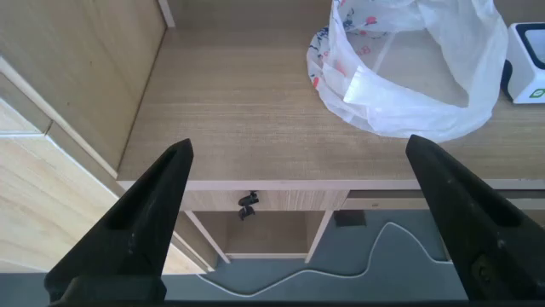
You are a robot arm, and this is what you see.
Need to know how much deeper the spot at (406, 232) is than the spot at (189, 264). Reply in plain English.
Seen from the camera, the spot at (406, 232) lies further off than the spot at (189, 264) by about 262 mm.
is the spot at (305, 108) closer than 200 mm to the camera
True or false?
false
What distance separates the spot at (70, 43) from the camera? Reply in plain English.
In camera coordinates, the spot at (70, 43) has a depth of 278 mm.
nearer the camera? the spot at (252, 256) or the spot at (473, 185)
Reply in plain English.
Comparing the spot at (252, 256) and the spot at (473, 185), the smaller distance from the camera belongs to the spot at (473, 185).
Camera-to-spot at (195, 36) range? Reply in plain English.
The spot at (195, 36) appears at a camera distance of 507 mm.
What's the straight distance from the spot at (195, 36) over to the spot at (473, 185)? Reply in plain English.
The actual distance between the spot at (195, 36) and the spot at (473, 185) is close to 522 mm.
Taking depth into account, what's the distance between the spot at (189, 264) and the spot at (406, 232)? Reply in plain English.
A straight line from the spot at (189, 264) to the spot at (406, 232) would be 760 mm long.
